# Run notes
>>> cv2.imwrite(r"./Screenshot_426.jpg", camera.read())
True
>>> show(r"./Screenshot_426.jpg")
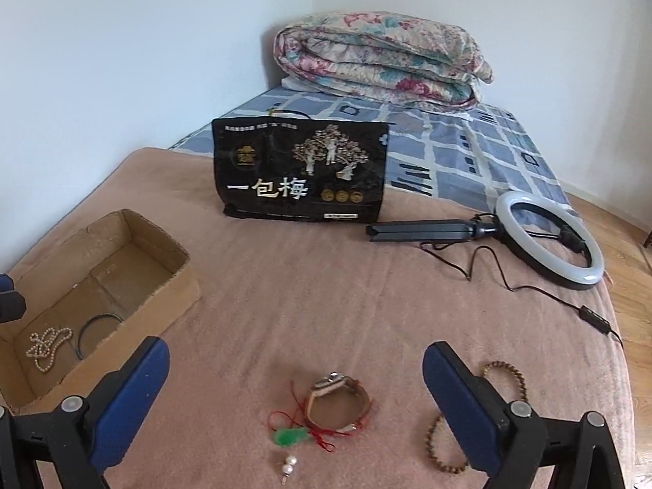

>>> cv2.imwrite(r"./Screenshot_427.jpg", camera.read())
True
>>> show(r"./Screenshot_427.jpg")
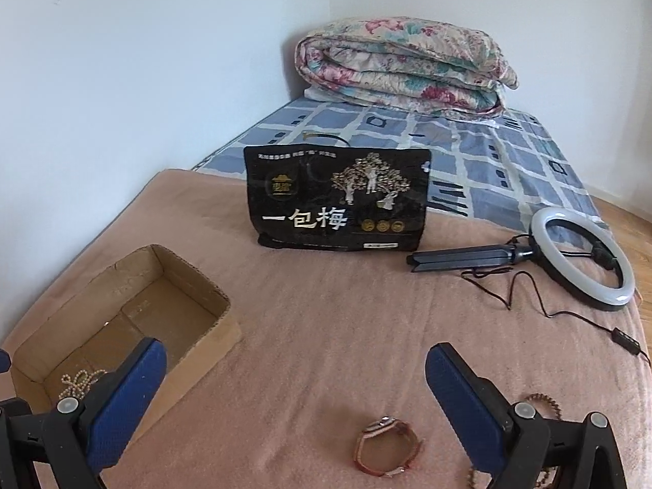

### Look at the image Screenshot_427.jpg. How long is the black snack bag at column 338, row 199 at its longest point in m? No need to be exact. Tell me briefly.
Looks like 0.23 metres.

